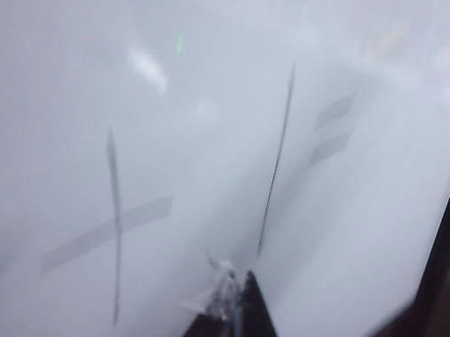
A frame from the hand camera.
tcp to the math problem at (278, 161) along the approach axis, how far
14.5 centimeters

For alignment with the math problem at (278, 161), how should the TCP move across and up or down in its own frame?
0.8 centimeters to the right and 6.1 centimeters down

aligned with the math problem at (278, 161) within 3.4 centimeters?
no

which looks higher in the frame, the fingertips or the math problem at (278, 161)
the math problem at (278, 161)

